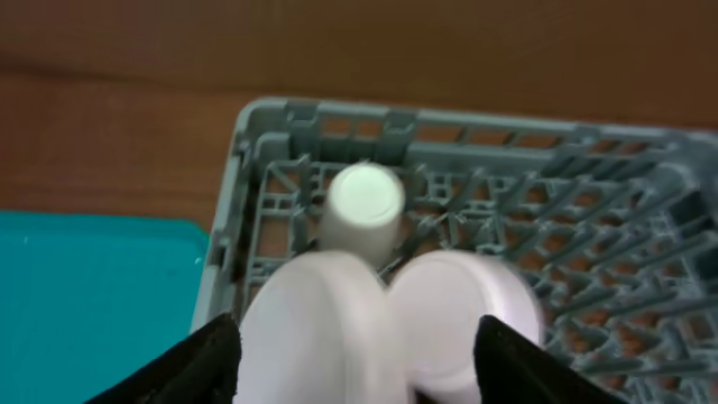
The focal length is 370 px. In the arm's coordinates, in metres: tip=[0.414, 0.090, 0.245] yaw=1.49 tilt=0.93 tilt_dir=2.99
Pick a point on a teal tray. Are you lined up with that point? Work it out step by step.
Teal tray: at (101, 274)
Spot straight below the gripper: (338, 363)
Offset right in the image ≈ -0.223 m
Offset up in the image ≈ 0.086 m
Image right, in the arm's axes = (cos(yaw), sin(yaw)) = (cos(1.49), sin(1.49)) = (0.081, 0.997)
Image up, in the arm's axes = (-sin(yaw), cos(yaw)) = (-0.997, 0.081)
Move = offset right × image right + offset up × image up = -0.223 × (0.081, 0.997) + 0.086 × (-0.997, 0.081) = (-0.104, -0.215) m
New position = tip + move = (0.414, 0.090) + (-0.104, -0.215) = (0.310, -0.125) m
Length of the move = √((-0.104)² + (-0.215)²) = 0.239 m
Lined up (within 0.02 m)? 0.239 ≥ 0.02, so no
